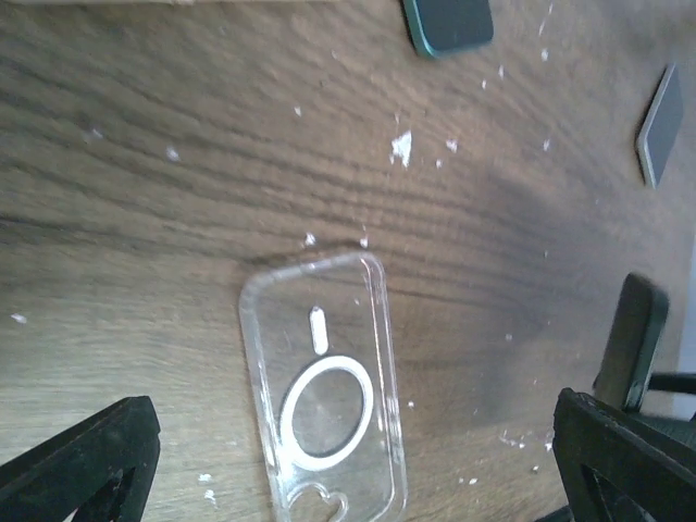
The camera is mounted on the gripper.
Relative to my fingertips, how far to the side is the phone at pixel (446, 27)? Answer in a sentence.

The lateral move that lines the hand up with the phone at pixel (446, 27) is 2.0 in right.

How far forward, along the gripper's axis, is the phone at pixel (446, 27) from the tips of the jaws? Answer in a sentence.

Counting only the direction the gripper points, the phone at pixel (446, 27) is ahead of the jaw tips by 7.6 in.

